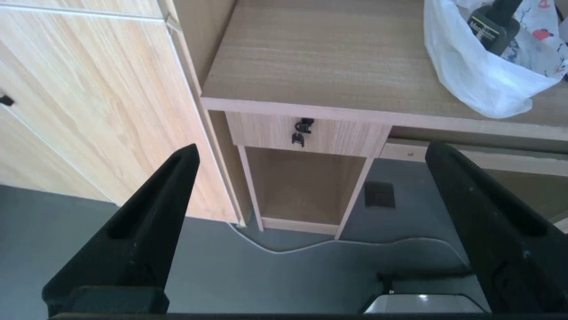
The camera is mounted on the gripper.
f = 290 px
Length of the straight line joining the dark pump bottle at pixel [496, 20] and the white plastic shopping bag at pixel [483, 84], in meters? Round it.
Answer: It comes to 0.10 m.
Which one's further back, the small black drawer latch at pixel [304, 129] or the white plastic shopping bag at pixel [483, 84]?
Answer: The small black drawer latch is more distant.
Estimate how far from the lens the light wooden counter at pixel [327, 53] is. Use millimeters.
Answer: 535 mm.
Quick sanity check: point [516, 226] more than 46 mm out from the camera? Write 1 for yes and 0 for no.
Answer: 1
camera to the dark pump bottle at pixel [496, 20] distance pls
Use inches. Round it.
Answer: Depth: 16 in.
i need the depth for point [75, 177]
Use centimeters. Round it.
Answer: Point [75, 177] sits about 91 cm away.
